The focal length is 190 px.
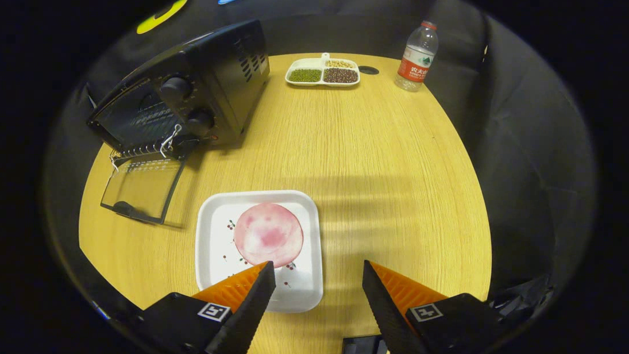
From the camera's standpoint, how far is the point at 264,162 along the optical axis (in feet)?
0.80

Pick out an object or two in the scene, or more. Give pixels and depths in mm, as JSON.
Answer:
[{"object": "plate", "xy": [207, 249], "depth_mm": 177}, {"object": "food", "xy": [267, 234], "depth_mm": 184}, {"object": "oven", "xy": [192, 94], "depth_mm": 155}, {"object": "table", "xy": [388, 168], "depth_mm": 228}]

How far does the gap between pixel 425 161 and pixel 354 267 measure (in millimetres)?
192

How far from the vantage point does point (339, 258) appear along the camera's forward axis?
17.3 cm

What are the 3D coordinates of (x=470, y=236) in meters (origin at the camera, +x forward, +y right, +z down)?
(0.164, 0.205, 0.085)

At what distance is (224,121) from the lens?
210mm

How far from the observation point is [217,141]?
0.805 ft

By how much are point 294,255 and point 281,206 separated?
0.06 meters

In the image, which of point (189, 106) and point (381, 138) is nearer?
point (189, 106)

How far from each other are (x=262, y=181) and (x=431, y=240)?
223mm

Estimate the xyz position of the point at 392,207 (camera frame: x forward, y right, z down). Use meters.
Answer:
(0.199, 0.090, 0.039)

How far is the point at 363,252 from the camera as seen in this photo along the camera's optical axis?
173 mm

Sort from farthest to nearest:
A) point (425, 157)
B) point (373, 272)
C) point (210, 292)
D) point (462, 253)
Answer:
point (425, 157) > point (462, 253) > point (373, 272) > point (210, 292)

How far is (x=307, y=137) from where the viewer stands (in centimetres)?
26.7

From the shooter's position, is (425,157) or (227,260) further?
(425,157)

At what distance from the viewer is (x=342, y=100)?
1.034ft

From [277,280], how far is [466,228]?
0.24 meters

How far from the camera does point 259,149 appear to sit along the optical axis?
26.0cm
